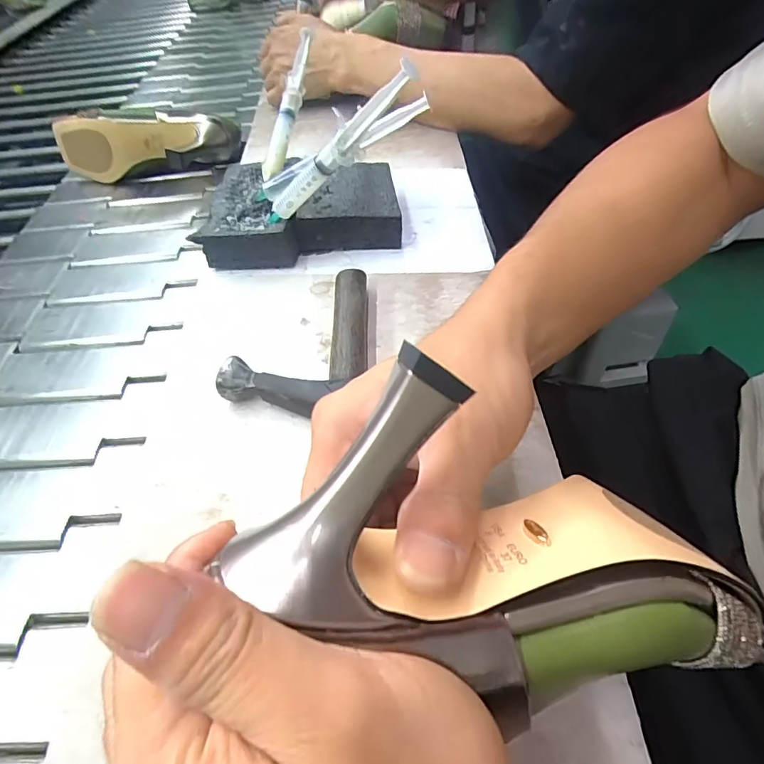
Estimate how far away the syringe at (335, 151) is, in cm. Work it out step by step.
Opposite edges: (271, 206), (416, 76)
Real size: about 14.0 cm
Size in pixels = sqrt((416 - 271)^2 + (206 - 76)^2) = 195 px
Focal length: about 470 px
Depth = focal length * real size / size in pixels = 470 * 14.0 / 195 = 33.7 cm
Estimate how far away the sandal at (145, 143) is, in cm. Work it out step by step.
Opposite edges: (59, 151), (240, 136)
Real size: about 24.8 cm
Size in pixels = sqrt((240 - 59)^2 + (151 - 136)^2) = 182 px
Depth = focal length * real size / size in pixels = 470 * 24.8 / 182 = 64.0 cm
